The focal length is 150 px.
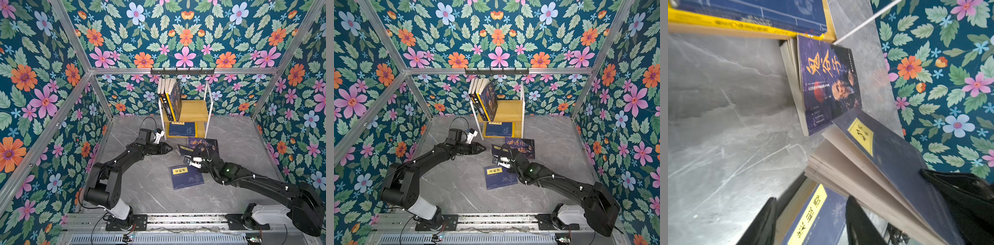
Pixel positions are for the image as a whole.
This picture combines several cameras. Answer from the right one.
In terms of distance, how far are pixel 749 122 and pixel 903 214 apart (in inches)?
7.29

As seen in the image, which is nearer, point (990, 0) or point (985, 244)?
point (985, 244)

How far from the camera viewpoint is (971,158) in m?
0.66

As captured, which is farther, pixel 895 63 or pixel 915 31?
pixel 895 63

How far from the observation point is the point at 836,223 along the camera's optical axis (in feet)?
0.92

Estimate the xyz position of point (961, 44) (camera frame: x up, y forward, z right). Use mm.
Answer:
(252, 570, 443)

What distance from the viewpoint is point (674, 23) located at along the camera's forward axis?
4.28 inches

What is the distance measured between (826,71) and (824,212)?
0.23 metres

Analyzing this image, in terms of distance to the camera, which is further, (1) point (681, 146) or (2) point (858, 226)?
(1) point (681, 146)

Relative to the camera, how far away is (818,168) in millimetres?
133

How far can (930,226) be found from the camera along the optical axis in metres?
0.12

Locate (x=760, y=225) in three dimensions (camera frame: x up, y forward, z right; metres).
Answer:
(-0.045, 0.066, -0.033)

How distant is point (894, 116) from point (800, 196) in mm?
534

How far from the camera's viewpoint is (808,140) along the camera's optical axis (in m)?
0.26

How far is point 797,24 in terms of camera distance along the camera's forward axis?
18.6 cm

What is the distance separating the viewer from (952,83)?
61.8cm

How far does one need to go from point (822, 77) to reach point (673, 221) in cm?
26.1

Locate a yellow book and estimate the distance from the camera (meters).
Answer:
(737, 23), 0.142 meters
